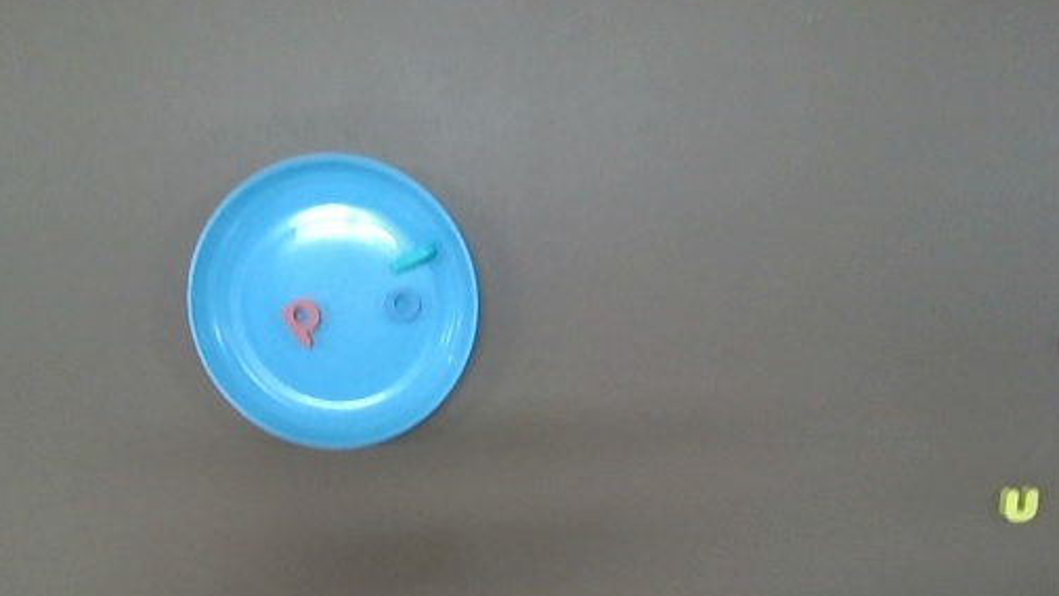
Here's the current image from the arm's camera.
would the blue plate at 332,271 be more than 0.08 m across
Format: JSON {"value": true}
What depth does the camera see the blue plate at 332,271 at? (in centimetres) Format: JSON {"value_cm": 56.3}
